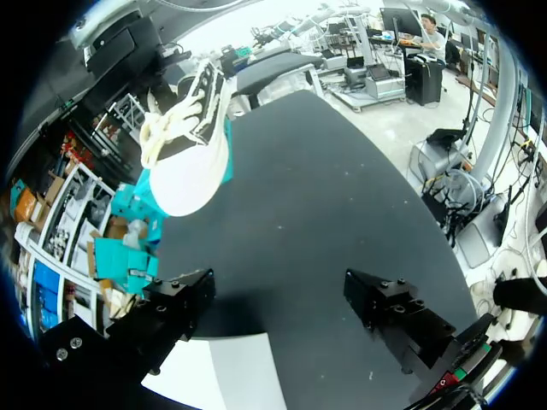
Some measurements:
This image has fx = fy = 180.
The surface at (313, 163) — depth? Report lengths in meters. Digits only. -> 0.41
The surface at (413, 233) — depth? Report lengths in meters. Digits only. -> 0.24
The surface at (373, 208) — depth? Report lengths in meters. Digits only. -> 0.30
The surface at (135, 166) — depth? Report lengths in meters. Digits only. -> 2.92
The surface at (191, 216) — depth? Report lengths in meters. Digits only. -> 0.48
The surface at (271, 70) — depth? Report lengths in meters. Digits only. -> 1.13
